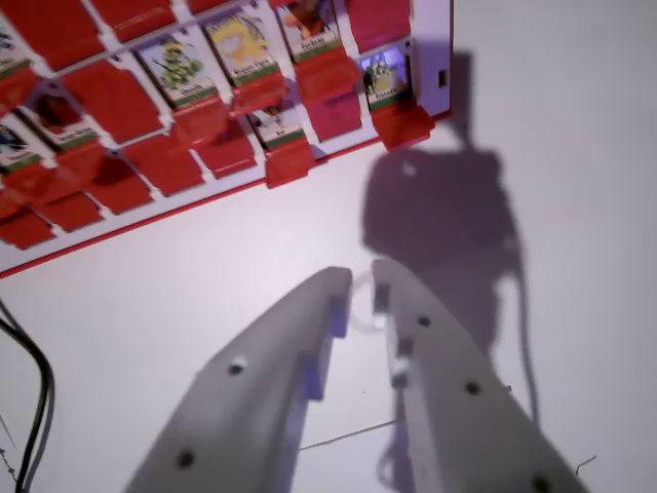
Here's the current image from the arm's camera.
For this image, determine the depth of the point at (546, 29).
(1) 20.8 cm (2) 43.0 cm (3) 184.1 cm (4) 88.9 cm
(1)

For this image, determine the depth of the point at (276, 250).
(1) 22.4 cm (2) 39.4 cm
(1)

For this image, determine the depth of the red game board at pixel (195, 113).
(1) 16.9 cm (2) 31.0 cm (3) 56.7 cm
(1)

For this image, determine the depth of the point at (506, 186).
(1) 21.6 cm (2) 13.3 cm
(1)

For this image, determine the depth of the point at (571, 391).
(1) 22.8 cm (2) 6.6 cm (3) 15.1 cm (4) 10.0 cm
(1)

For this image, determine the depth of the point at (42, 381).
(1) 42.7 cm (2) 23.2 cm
(2)

